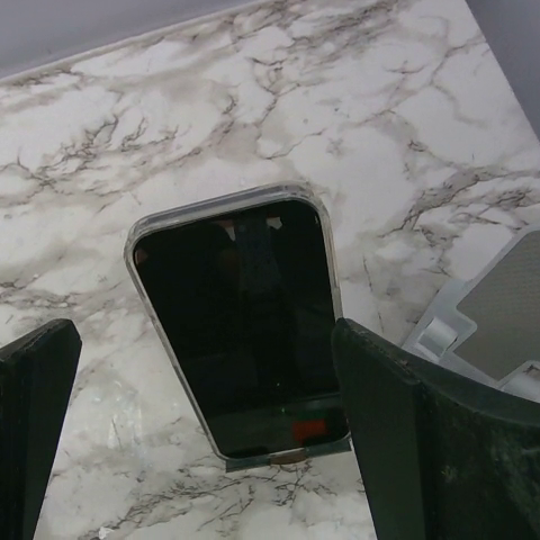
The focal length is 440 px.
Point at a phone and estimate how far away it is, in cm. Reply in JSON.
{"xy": [239, 327], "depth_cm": 18.1}
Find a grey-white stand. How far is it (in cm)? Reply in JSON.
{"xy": [514, 293], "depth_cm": 21.1}
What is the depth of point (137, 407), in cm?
31.4
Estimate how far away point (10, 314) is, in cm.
34.8
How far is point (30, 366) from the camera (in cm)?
11.2
